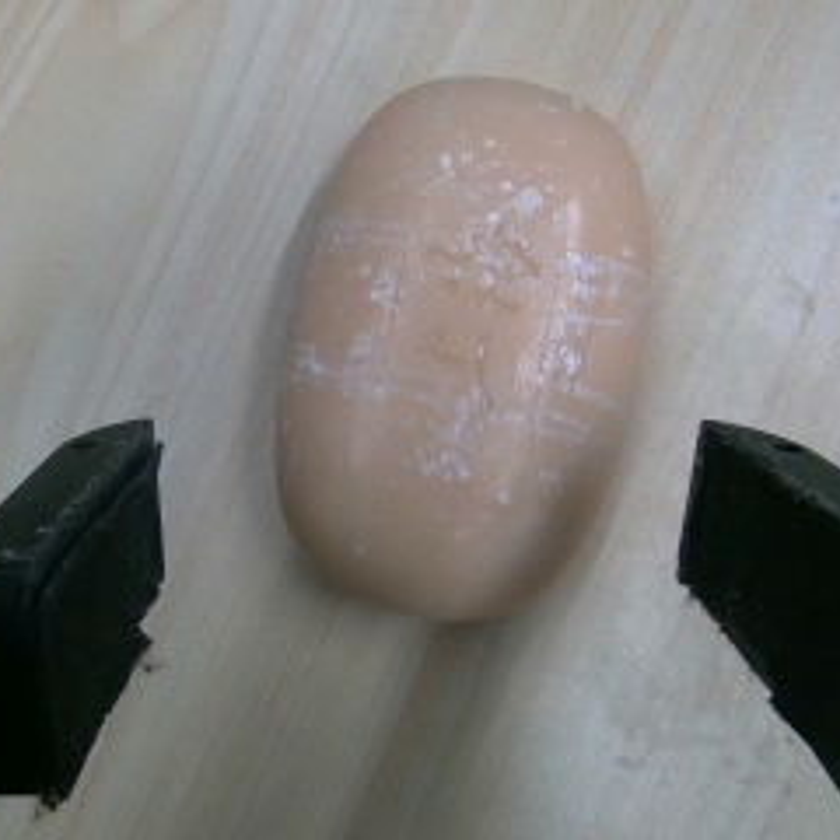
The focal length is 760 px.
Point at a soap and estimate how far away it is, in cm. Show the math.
Location: (456, 376)
Edges: (399, 606), (529, 87)
Apparent span = sqrt((529 - 399)**2 + (606 - 87)**2) = 535 px
Physical span ~ 8.7 cm
Depth = focal length * physical span / apparent span = 760 * 8.7 / 535 = 12.4 cm
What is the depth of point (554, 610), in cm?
13.8
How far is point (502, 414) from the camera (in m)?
0.115
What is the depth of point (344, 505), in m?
0.118
